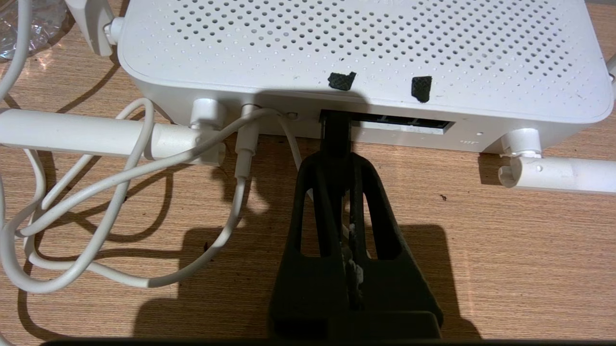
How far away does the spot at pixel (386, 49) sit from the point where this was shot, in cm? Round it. roughly 12 cm
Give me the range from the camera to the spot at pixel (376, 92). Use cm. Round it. roughly 12 cm
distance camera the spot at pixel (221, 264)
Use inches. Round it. roughly 5 in
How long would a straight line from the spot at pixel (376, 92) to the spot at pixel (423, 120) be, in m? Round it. roughly 0.03 m
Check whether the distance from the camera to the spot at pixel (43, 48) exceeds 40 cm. no
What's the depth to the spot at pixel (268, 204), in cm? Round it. roughly 14 cm
